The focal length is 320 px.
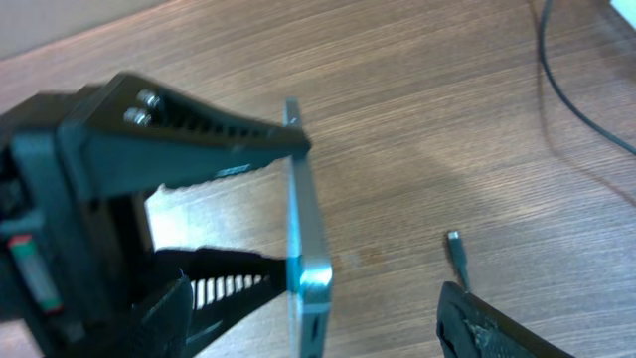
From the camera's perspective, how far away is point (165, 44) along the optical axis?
41.6 cm

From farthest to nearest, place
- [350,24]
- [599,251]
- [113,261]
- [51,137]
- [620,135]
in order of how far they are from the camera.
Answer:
1. [350,24]
2. [620,135]
3. [599,251]
4. [113,261]
5. [51,137]

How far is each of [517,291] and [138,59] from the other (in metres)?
0.500

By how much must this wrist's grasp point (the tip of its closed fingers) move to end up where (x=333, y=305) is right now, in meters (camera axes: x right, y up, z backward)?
(0.018, -0.085, -0.208)

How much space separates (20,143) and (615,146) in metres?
0.417

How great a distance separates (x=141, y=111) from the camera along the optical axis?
109 millimetres

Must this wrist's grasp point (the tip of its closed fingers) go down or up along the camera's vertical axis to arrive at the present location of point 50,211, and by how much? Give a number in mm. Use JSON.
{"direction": "up", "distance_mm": 26}

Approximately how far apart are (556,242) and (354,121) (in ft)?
0.717

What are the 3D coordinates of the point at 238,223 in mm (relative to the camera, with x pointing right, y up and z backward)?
(-81, -47, -340)

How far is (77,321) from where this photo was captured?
0.111 meters

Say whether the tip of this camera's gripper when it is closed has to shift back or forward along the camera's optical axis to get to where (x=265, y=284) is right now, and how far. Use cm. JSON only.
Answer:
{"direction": "forward", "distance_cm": 6.4}

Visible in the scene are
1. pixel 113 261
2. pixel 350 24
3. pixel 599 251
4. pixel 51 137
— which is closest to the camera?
pixel 51 137

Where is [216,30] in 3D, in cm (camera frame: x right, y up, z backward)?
(-12.5, 18.8, -40.8)

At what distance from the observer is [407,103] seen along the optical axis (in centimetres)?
34.2

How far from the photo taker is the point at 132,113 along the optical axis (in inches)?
4.09

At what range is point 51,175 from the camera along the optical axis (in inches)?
3.37

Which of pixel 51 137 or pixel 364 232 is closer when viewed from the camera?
pixel 51 137

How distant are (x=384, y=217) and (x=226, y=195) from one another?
16.8cm

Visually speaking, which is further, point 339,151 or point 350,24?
point 350,24

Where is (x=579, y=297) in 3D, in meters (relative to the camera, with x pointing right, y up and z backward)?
(0.227, -0.102, -0.273)

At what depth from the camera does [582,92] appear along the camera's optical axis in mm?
315

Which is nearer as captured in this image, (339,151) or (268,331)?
(268,331)

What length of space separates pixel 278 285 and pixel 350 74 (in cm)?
27.0

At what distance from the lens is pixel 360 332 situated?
294mm

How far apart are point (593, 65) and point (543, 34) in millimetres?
57

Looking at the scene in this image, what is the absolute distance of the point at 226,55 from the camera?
15.60 inches

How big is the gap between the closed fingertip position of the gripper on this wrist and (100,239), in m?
0.073
